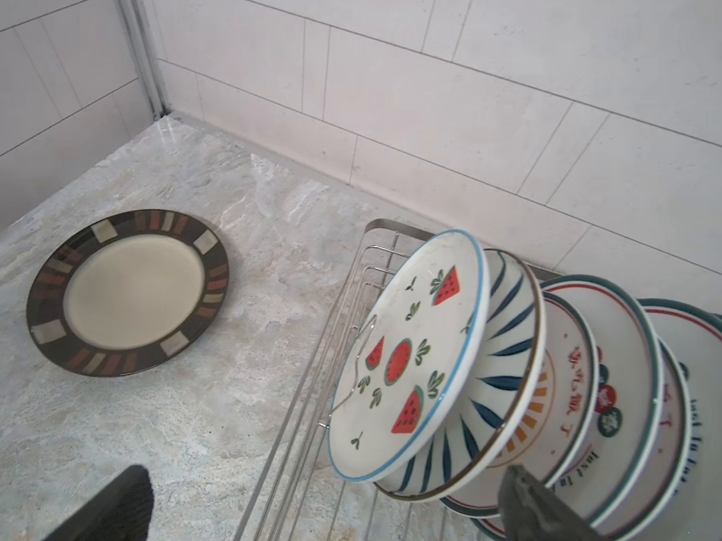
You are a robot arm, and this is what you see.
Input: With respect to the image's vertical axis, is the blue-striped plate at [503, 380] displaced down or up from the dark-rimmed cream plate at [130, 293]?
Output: Down
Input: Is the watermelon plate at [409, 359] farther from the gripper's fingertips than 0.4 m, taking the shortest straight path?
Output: Nope
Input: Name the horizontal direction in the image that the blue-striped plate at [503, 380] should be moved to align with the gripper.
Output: Left
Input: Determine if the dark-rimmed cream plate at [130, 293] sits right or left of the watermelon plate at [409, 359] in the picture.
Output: Left
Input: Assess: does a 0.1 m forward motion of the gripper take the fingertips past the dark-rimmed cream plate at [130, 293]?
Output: Nope
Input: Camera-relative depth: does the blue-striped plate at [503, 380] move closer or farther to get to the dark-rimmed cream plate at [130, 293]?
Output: Farther
